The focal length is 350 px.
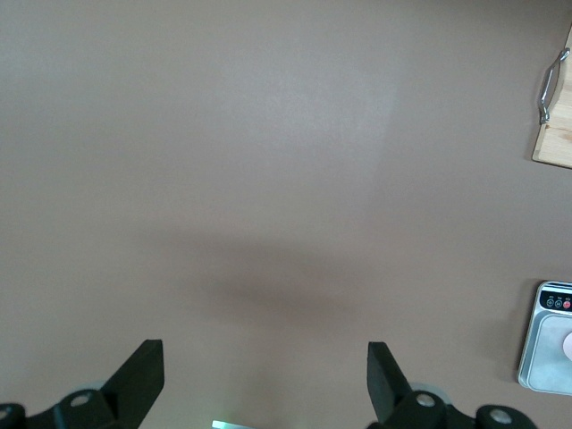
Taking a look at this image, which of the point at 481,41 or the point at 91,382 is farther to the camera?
the point at 91,382

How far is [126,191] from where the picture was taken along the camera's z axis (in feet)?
1.967

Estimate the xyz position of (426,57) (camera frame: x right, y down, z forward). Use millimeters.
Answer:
(223, -260, 556)

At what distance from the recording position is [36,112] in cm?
58.1

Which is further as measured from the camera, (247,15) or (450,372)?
(450,372)

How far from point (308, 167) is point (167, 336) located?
404 mm

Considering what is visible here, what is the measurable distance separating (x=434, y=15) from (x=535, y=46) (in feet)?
0.559

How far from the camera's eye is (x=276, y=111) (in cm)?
57.4

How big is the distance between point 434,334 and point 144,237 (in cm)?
55.3

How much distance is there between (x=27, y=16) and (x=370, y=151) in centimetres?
59.9

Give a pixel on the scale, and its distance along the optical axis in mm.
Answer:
(541, 352), 596 mm

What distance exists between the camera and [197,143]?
0.584m

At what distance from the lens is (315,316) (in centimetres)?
62.9

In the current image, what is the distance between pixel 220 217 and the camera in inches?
23.76

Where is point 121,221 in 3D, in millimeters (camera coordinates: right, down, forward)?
(-296, 5, 608)

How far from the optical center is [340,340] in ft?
2.083

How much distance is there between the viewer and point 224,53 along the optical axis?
56.0 cm
